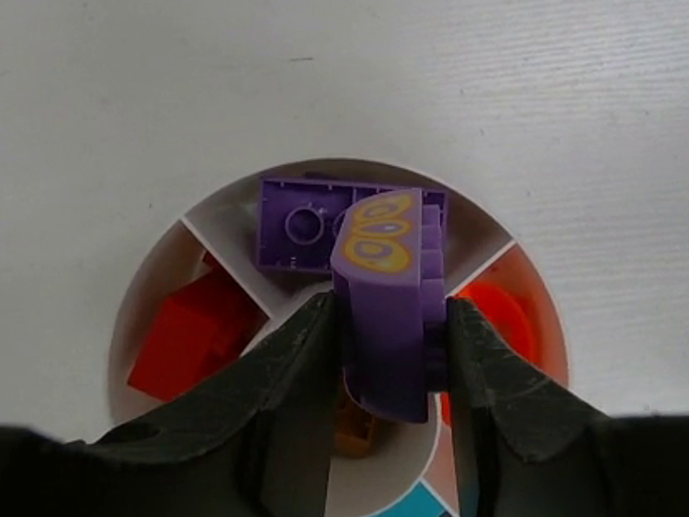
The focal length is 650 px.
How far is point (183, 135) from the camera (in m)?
0.285
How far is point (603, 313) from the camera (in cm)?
30.1
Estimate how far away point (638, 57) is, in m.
0.288
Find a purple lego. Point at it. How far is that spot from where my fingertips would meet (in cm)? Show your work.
Where the fingertips would meet: at (390, 309), depth ≈ 14.9 cm
Purple lego: at (387, 263), depth ≈ 13.4 cm
Ahead = object depth - fingertip depth = 13.4 - 14.9 = -1.5 cm
Right of the fingertips ≈ 0.0 cm
Down from the fingertips ≈ -1.1 cm
Total distance = √(ahead² + right² + down²) = √((-1.5)² + 0.0² + (-1.1)²) = 1.9 cm
